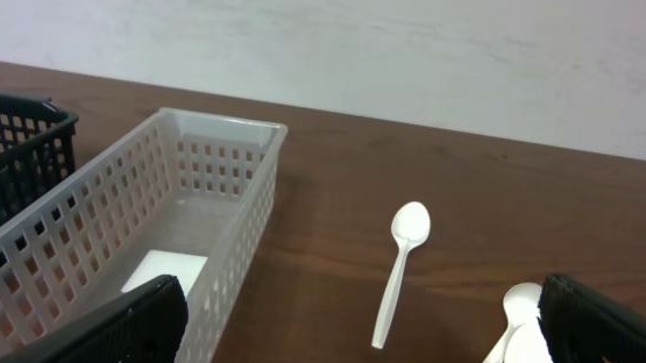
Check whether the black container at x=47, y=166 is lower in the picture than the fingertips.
No.
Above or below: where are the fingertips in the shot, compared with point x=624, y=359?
In the shot, the fingertips are above point x=624, y=359.
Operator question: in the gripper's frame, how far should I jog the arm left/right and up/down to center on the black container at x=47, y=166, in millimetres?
It's 261 millimetres left and 60 millimetres down.
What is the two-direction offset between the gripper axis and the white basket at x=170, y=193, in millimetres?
It's 182 millimetres left and 105 millimetres down in the gripper's frame.
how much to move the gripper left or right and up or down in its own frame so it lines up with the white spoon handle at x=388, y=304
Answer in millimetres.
Go 26 millimetres right and 156 millimetres down.
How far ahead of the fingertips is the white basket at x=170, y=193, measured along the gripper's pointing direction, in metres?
0.250 metres forward.
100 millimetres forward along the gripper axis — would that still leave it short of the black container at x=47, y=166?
yes
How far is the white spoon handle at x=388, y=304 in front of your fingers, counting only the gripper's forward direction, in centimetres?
Something like 15.9 centimetres.
